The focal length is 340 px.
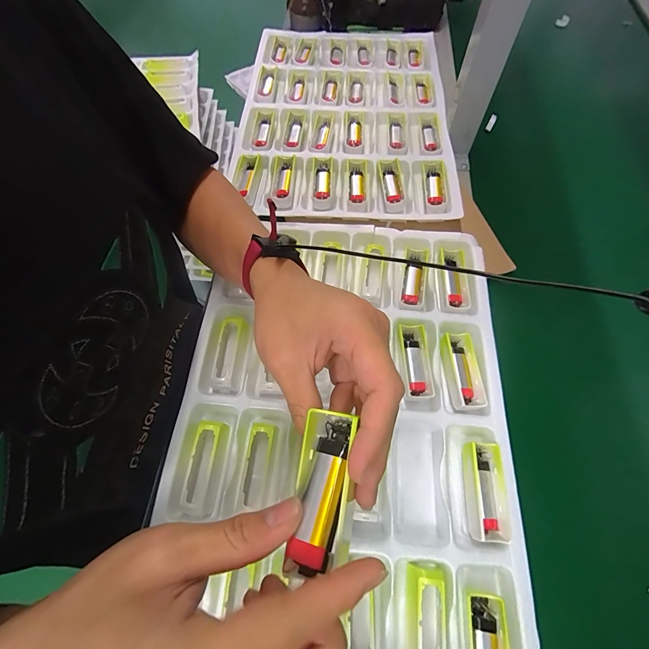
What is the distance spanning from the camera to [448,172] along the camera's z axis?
0.468 metres

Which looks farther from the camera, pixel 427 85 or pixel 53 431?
pixel 427 85

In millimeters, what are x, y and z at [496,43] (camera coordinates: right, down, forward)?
(210, -342, 415)

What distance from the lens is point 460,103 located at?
1.714 feet

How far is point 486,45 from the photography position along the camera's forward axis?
1.414 ft

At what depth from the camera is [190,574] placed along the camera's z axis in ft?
0.456

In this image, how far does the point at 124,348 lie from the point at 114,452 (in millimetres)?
85

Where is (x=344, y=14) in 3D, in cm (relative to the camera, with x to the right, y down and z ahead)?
(3.8, -59.8, 65.7)

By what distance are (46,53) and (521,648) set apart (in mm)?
505

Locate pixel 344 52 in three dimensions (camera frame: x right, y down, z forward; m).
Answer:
(0.037, -0.504, 0.631)

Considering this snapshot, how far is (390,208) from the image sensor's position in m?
0.457

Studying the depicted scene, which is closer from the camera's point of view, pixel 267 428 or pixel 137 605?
pixel 137 605

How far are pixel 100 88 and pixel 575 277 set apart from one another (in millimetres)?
953

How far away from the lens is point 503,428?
32.6 centimetres

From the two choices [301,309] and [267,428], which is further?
[267,428]

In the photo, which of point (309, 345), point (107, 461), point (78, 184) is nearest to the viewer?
point (309, 345)

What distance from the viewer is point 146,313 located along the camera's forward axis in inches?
10.14

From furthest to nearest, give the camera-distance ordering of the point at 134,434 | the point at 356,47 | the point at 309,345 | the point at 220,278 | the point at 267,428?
the point at 356,47, the point at 220,278, the point at 267,428, the point at 134,434, the point at 309,345

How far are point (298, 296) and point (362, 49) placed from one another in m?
0.651

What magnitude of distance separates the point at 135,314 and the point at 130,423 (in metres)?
0.094

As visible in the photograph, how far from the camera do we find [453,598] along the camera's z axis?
0.272m

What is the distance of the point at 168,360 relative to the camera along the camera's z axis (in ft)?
1.067

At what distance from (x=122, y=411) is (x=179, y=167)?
213mm
